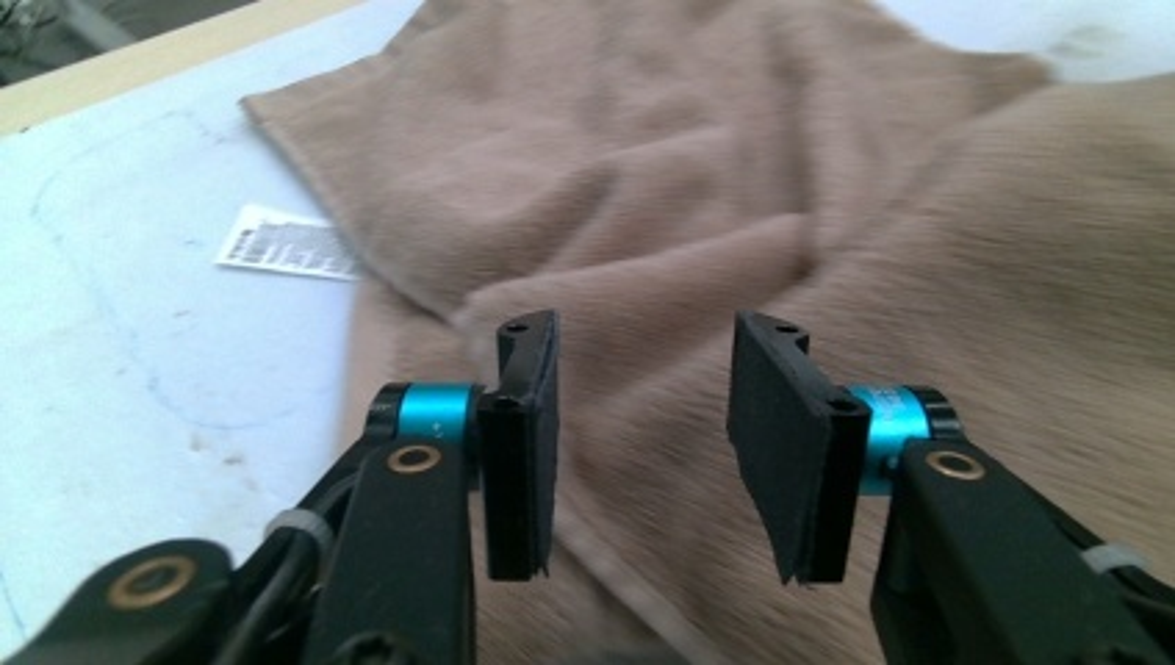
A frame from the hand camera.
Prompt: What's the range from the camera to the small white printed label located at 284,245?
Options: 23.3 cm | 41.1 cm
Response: 23.3 cm

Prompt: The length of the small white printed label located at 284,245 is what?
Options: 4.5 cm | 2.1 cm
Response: 4.5 cm

